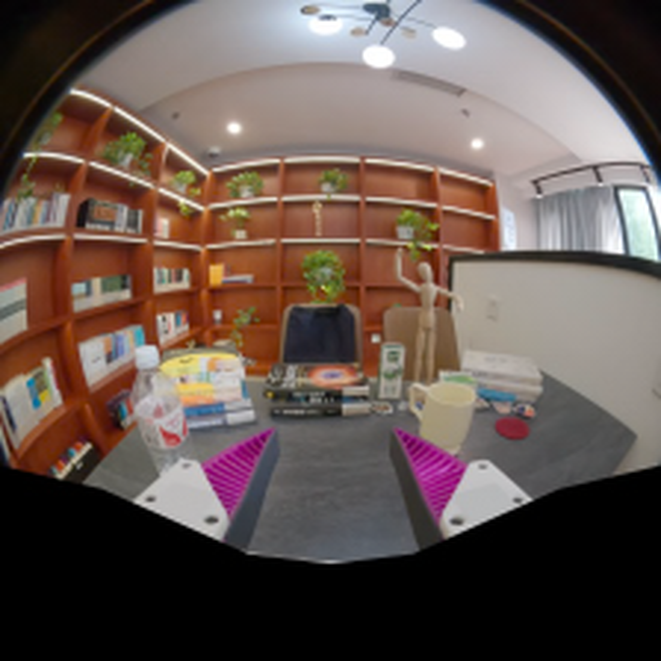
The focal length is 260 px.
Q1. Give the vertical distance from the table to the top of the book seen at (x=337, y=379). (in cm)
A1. ~5.1 cm

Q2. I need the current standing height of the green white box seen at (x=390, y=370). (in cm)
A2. ~13.4 cm

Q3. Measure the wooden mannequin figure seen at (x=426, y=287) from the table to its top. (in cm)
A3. ~29.4 cm

